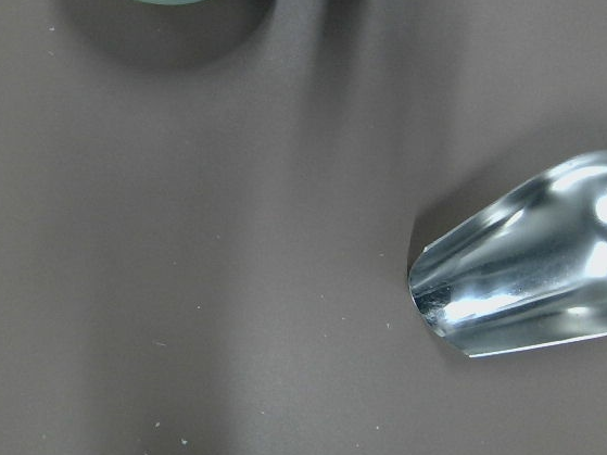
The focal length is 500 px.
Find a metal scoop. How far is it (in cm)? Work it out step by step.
Position in the image: (516, 280)
Edge pixels: (506, 195), (532, 348)
Size in the image = √((532 - 506)² + (348 - 195)²) = 155 px
Real size ≈ 9.2 cm
Distance from the camera = focal length · real size / size in the image = 500 · 9.2 / 155 = 29.7 cm
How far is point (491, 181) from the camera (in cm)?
29.9
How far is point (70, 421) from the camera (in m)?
0.308
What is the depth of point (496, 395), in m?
0.305
